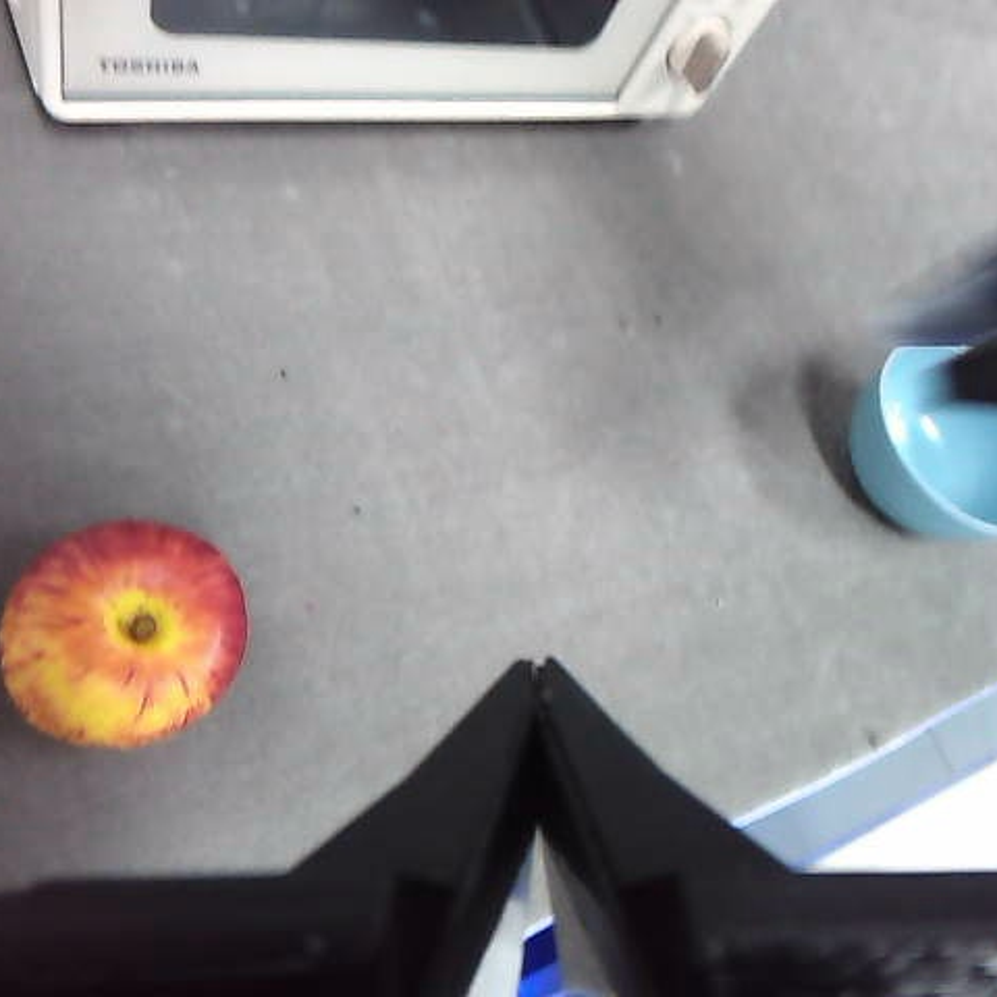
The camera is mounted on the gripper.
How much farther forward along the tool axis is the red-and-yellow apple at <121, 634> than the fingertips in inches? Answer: ~5.9 in
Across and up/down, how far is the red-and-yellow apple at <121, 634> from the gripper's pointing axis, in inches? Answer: left: 5.0 in / down: 2.7 in
